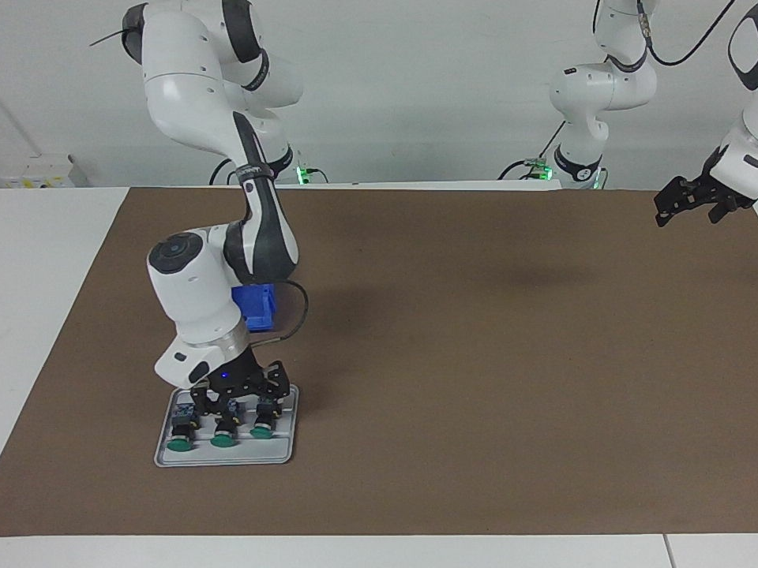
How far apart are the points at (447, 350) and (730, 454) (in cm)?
54.1
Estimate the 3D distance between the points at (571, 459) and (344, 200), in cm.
77.9
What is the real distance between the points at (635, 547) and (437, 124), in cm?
149.2
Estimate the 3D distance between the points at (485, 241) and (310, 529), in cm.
69.7
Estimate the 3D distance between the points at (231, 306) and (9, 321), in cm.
66.7
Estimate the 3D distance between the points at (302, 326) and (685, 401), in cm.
76.4
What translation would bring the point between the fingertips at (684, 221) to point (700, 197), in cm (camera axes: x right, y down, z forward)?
-2.1, -2.4, -8.1
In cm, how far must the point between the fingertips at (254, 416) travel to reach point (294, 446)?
9.3
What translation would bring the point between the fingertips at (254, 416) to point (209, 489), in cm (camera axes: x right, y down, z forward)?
-7.4, 12.3, -0.5
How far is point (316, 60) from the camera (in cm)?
160.5
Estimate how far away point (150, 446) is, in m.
0.86
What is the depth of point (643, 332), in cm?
100.8
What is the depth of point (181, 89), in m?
0.68
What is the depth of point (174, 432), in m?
0.85
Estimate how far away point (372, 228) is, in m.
1.17
